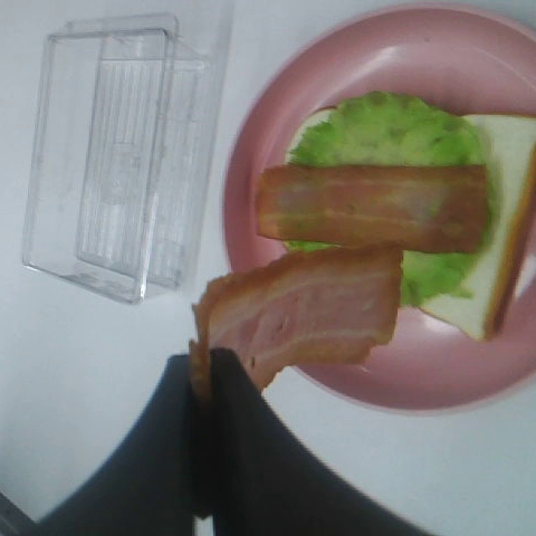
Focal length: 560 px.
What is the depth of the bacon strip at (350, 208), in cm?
30.2
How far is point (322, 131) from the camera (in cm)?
32.0
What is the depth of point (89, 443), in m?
0.479
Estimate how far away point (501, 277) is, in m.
0.268
